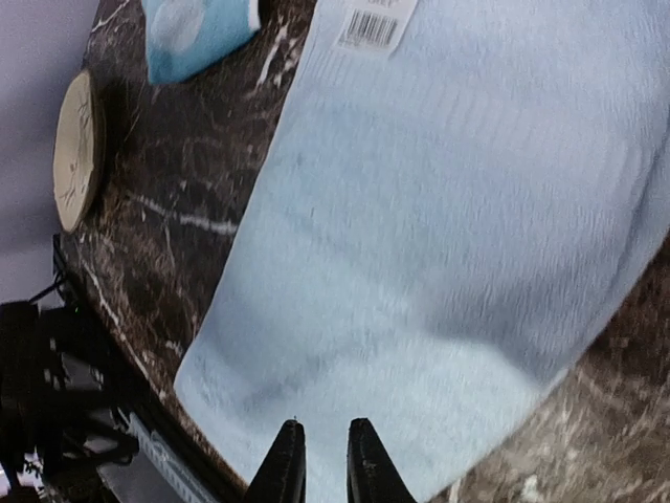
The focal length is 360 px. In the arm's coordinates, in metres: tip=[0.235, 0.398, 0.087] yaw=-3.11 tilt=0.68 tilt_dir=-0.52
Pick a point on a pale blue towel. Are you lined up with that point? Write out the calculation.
Pale blue towel: pixel (456, 214)
Spot straight below the gripper: (419, 353)
Offset right in the picture: about 0.015 m
Offset up in the picture: about 0.062 m
Picture right, in the arm's axes = (cos(yaw), sin(yaw)) = (cos(-3.11), sin(-3.11)) = (-1.000, -0.032)
Picture up, in the arm's axes = (-sin(yaw), cos(yaw)) = (0.032, -1.000)
Move = offset right * picture right + offset up * picture up = 0.015 * (-1.000, -0.032) + 0.062 * (0.032, -1.000) = (-0.013, -0.062) m
Target = tip + move = (0.235, 0.398) + (-0.013, -0.062) = (0.222, 0.336) m
Length of the move = sqrt((-0.013)^2 + (-0.062)^2) = 0.063 m
Lined up (within 0.02 m)? 0.063 >= 0.02, so no
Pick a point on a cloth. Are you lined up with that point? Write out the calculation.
Cloth: pixel (192, 34)
Spot straight below the gripper: (419, 353)
Offset right in the picture: about -0.142 m
Offset up in the picture: about 0.185 m
Picture right, in the arm's axes = (cos(yaw), sin(yaw)) = (cos(-3.11), sin(-3.11)) = (-1.000, -0.032)
Picture up, in the arm's axes = (-sin(yaw), cos(yaw)) = (0.032, -1.000)
Move = offset right * picture right + offset up * picture up = -0.142 * (-1.000, -0.032) + 0.185 * (0.032, -1.000) = (0.148, -0.180) m
Target = tip + move = (0.235, 0.398) + (0.148, -0.180) = (0.383, 0.218) m
Length of the move = sqrt(0.148^2 + (-0.180)^2) = 0.233 m
Lined up (within 0.02 m)? 0.233 >= 0.02, so no
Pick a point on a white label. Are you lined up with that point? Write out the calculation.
White label: pixel (375, 23)
Spot straight below the gripper: (419, 353)
Offset right in the picture: about -0.020 m
Offset up in the picture: about 0.154 m
Picture right, in the arm's axes = (cos(yaw), sin(yaw)) = (cos(-3.11), sin(-3.11)) = (-1.000, -0.032)
Picture up, in the arm's axes = (-sin(yaw), cos(yaw)) = (0.032, -1.000)
Move = offset right * picture right + offset up * picture up = -0.020 * (-1.000, -0.032) + 0.154 * (0.032, -1.000) = (0.025, -0.153) m
Target = tip + move = (0.235, 0.398) + (0.025, -0.153) = (0.260, 0.245) m
Length of the move = sqrt(0.025^2 + (-0.153)^2) = 0.155 m
Lined up (within 0.02 m)? 0.155 >= 0.02, so no
